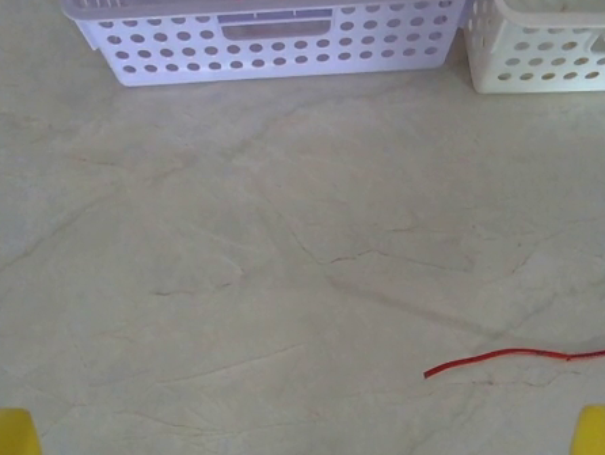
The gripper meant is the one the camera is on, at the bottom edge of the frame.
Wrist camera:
1. What do the fingertips have to move, sideways, up/down and forward/back, to reach the white basket seen at (x=349, y=25)?
(A) left: 30 mm; down: 44 mm; forward: 286 mm
(B) left: 30 mm; up: 44 mm; forward: 286 mm
(C) right: 30 mm; down: 44 mm; forward: 286 mm
(D) right: 30 mm; up: 44 mm; forward: 286 mm
(D)
